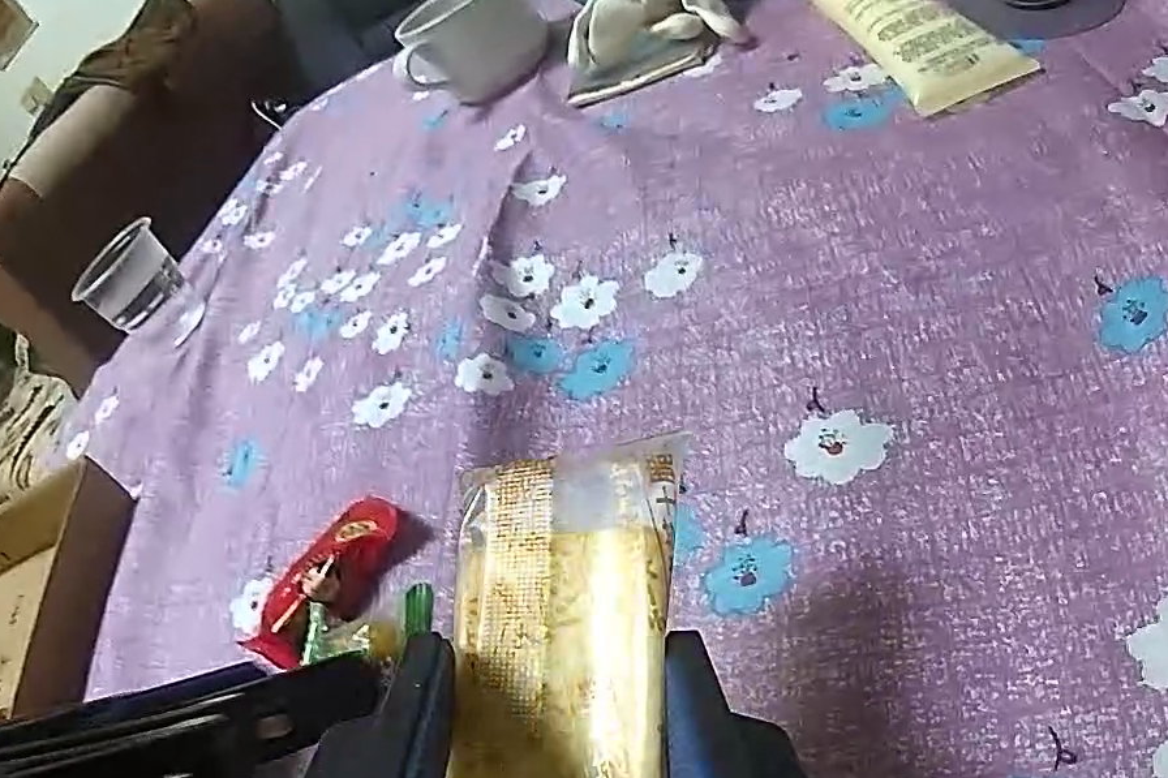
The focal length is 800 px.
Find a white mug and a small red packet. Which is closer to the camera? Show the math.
White mug: pixel (479, 37), depth ≈ 43.5 cm
Small red packet: pixel (334, 572), depth ≈ 24.7 cm
Depths: 24.7 < 43.5
Closer: small red packet
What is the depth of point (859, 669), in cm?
15.7
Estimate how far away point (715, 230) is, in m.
0.265
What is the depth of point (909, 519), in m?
0.171
